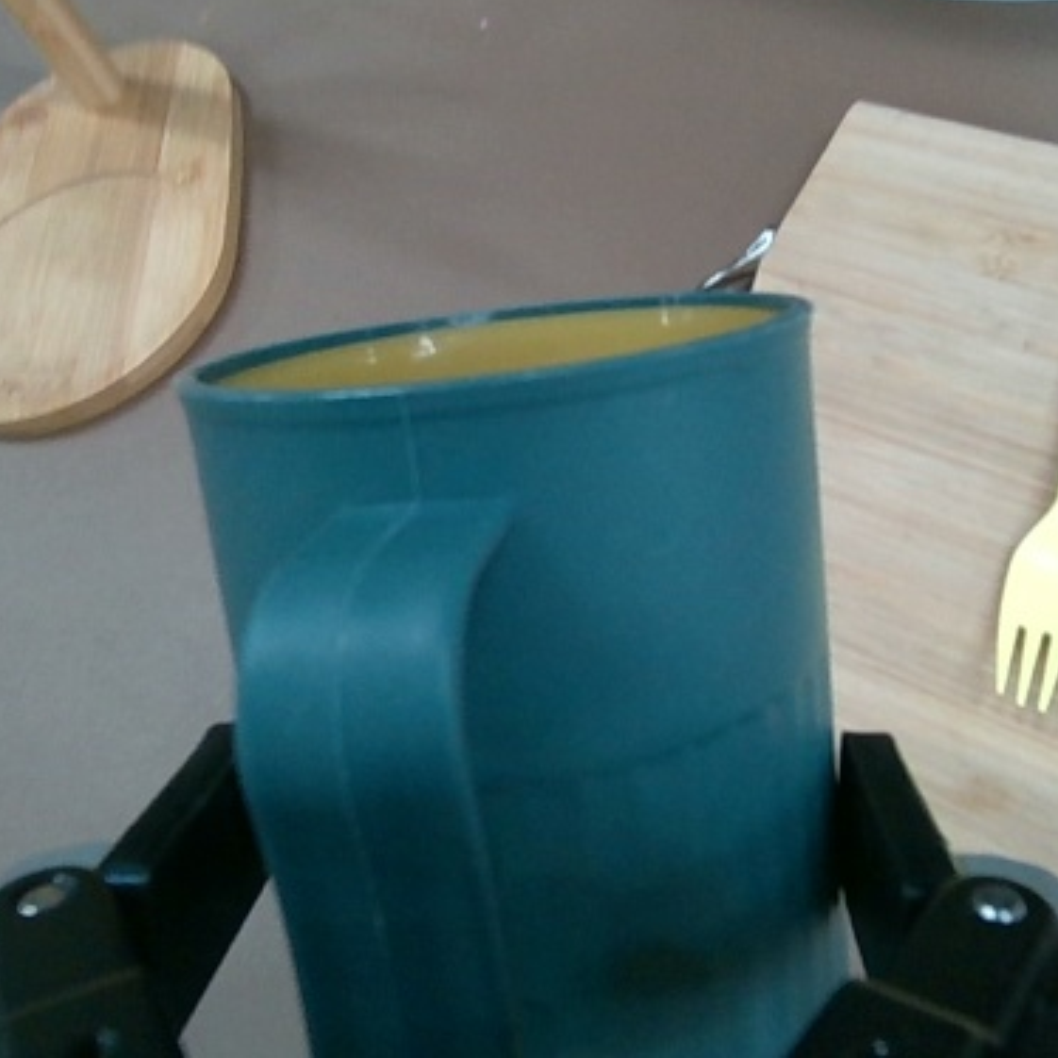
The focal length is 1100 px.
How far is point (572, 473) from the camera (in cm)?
10.6
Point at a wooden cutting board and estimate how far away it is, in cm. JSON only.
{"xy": [937, 239], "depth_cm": 35.3}
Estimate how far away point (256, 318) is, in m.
0.416
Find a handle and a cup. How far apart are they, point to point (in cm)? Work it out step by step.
Handle: at (352, 759), depth ≈ 9.4 cm
Cup: at (516, 541), depth ≈ 10.6 cm
Offset in the image plane ≈ 2.2 cm
Depth offset = 10.6 - 9.4 = 1.2 cm
Straight-line distance = sqrt(offset in the image plane^2 + depth offset^2) = sqrt(2.2^2 + 1.2^2) = 2.5 cm
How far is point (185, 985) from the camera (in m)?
0.123
